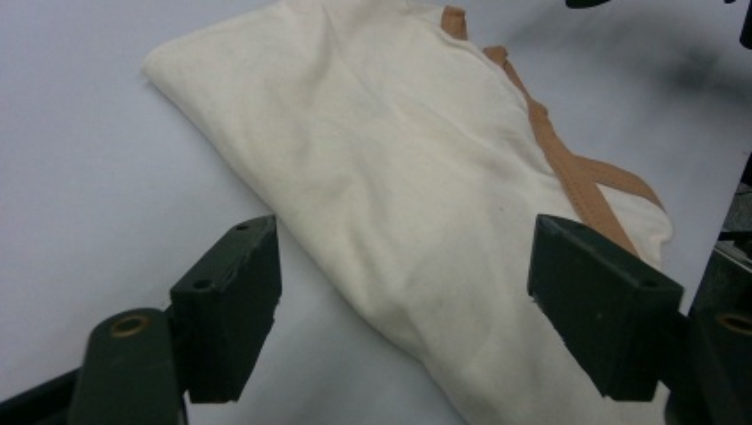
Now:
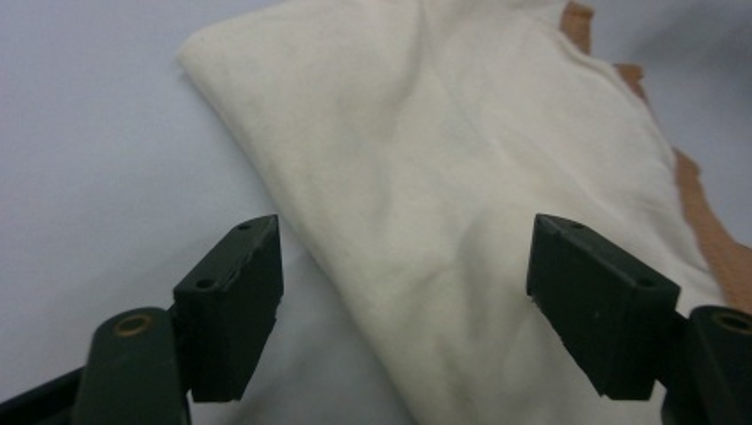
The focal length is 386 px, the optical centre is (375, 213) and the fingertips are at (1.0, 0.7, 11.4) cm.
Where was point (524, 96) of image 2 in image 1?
[414, 73]
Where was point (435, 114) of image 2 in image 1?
[345, 90]
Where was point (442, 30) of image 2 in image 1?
[347, 32]
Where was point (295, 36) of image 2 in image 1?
[232, 42]
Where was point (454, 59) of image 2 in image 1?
[359, 52]
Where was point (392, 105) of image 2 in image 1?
[309, 84]
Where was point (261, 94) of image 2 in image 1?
[208, 82]
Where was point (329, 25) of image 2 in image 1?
[257, 33]
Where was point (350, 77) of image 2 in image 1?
[275, 66]
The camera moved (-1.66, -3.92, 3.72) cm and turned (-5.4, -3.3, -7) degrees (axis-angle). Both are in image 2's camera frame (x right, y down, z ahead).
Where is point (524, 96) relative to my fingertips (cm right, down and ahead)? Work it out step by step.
In image 1: (414, 73)
Lens distortion: small
Corrected for the turn = (414, 73) rotated by (5.4, 3.3, 7) degrees = (459, 36)
Disparity in x = 459 - 524 = -65 px
Pixels from centre = 459 - 375 = 84 px
Depth = (focal length * move right - pixels from centre * move ahead) / disparity = (386 * (-1.66) - 84 * 3.72) / (-65) = (-640.76 - 312.48) / (-65) = -953.24 / (-65) = 14.7 cm
Right of the camera = (x - centre x) * depth / focal length = (524 - 375) * 14.7 / 386 = 5.7 cm
Down from the camera = (y - centre y) * depth / focal length = (96 - 213) * 14.7 / 386 = -4.5 cm
Offset = (right, down, depth) - fingertips = (5.7, -4.5, 14.7) - (1.0, 0.7, 11.4) = (4.7, -5.2, 3.3) cm
Between the fingers? no
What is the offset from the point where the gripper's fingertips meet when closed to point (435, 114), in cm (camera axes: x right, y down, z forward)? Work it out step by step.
In image 1: (345, 90)
Lens distortion: small
Corrected for the turn = (345, 90) rotated by (5.4, 3.3, 7) degrees = (385, 47)
Disparity in y = 47 - 114 = -67 px
Pixels from centre = 47 - 213 = -166 px
Depth = (focal length * move down - pixels from centre * move ahead) / disparity = (386 * (-3.92) - (-166) * 3.72) / (-67) = (-1513.12 - (-617.52)) / (-67) = -895.6 / (-67) = 13.4 cm
Right of the camera = (x - centre x) * depth / focal length = (435 - 375) * 13.4 / 386 = 2.1 cm
Down from the camera = (y - centre y) * depth / focal length = (114 - 213) * 13.4 / 386 = -3.4 cm
Offset = (right, down, depth) - fingertips = (2.1, -3.4, 13.4) - (1.0, 0.7, 11.4) = (1.1, -4.1, 2.0) cm
Between the fingers? no
